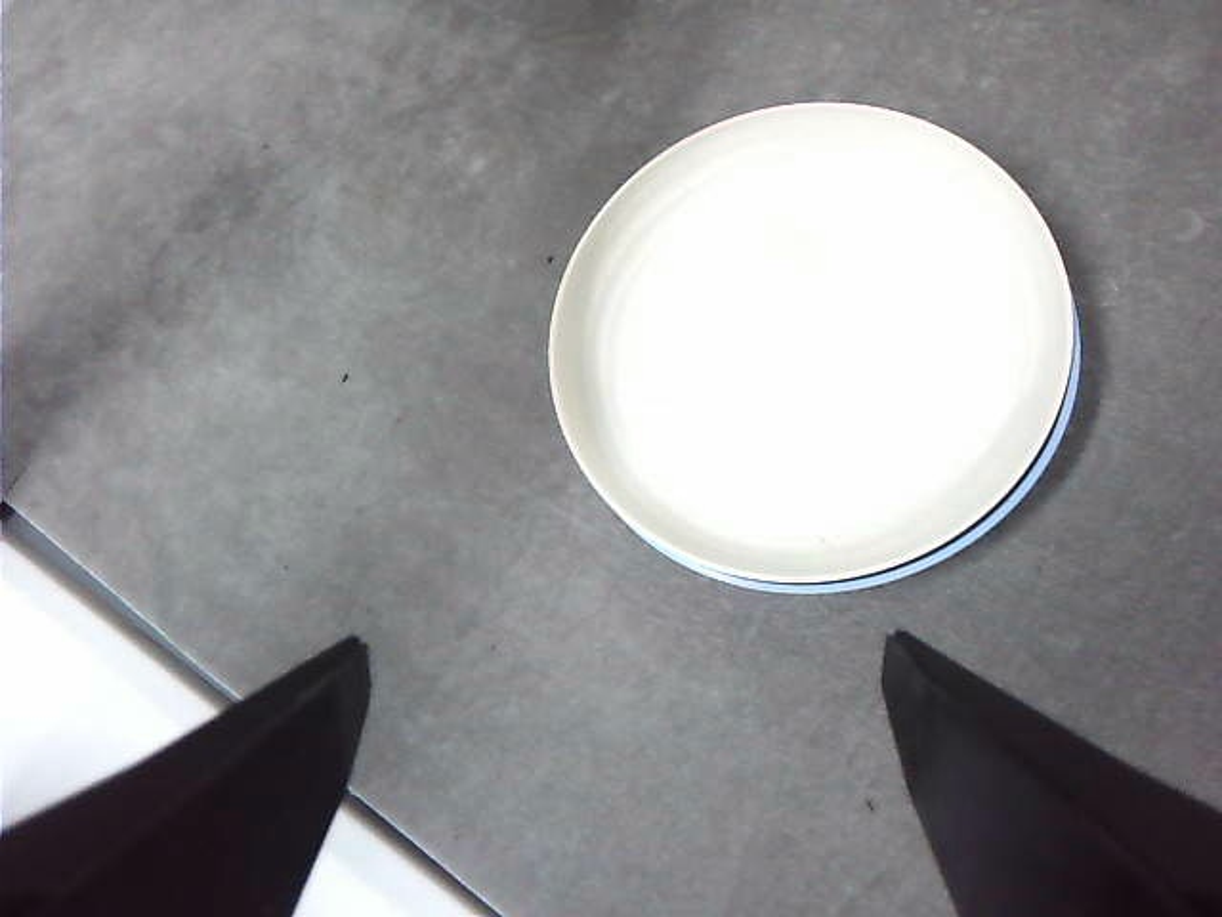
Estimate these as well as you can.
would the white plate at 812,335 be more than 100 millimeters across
Yes

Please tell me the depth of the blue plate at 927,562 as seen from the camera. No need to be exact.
Roughly 314 millimeters.

